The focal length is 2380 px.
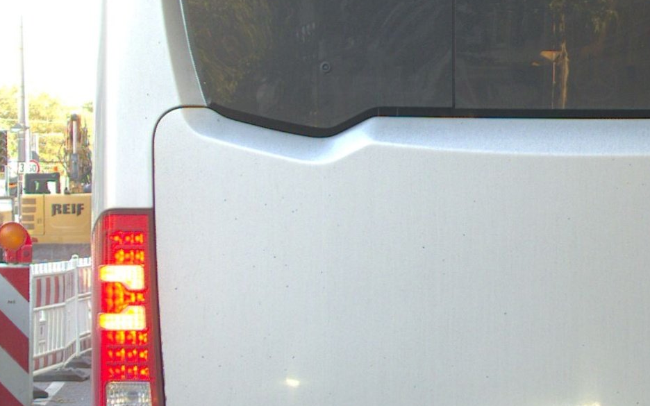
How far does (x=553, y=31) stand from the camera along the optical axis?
5.80m

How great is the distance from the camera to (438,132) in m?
6.15

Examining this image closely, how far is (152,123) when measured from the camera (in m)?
5.82

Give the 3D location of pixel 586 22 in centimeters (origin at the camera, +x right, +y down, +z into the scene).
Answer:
(64, -44, 578)

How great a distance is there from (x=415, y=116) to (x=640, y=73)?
21.9 inches

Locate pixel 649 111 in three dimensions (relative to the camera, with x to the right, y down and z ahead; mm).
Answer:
(787, -221, 5752)

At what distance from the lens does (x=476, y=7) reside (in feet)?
18.9

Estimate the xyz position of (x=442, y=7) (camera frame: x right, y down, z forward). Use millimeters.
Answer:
(283, -472, 5779)

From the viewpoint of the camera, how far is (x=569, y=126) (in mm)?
5817

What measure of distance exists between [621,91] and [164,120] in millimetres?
1115

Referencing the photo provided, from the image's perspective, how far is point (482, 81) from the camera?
18.7 ft

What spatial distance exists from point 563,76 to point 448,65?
282 mm

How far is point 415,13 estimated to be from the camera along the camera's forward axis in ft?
19.0

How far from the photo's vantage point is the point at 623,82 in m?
5.70

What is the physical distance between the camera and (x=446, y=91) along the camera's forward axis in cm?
581
